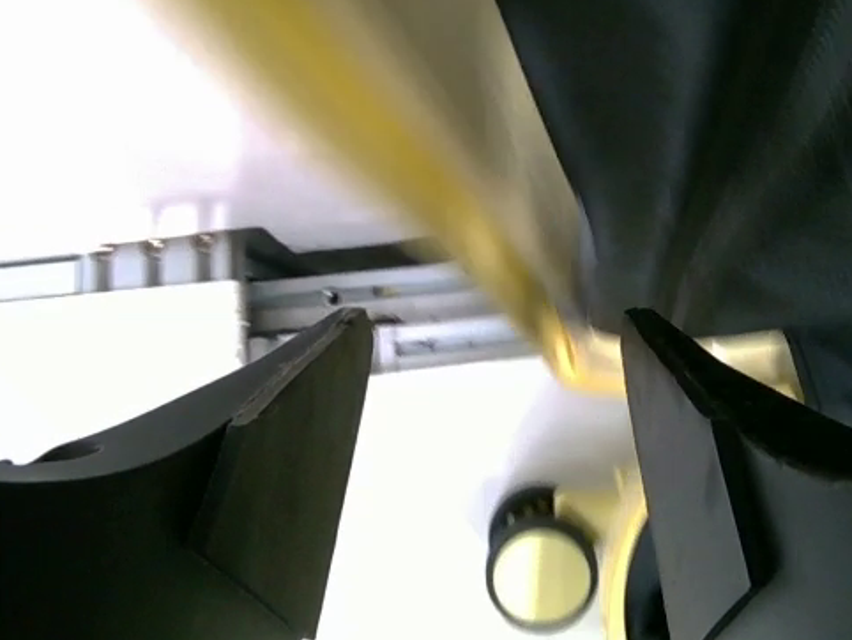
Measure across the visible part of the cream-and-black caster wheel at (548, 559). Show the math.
Actual size ≈ 5.3 cm
Edge pixels: (488, 559), (594, 559)
Size in pixels = 594 − 488 = 106 px
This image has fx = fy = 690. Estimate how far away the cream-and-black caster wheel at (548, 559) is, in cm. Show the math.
Depth = focal length × actual size / size in pixels = 690 × 5.3 / 106 = 34.5 cm
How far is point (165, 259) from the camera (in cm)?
41.6
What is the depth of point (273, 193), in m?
0.365
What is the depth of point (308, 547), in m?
0.106
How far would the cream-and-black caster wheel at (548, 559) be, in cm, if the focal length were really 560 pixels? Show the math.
Depth = focal length × actual size / size in pixels = 560 × 5.3 / 106 = 28.0 cm
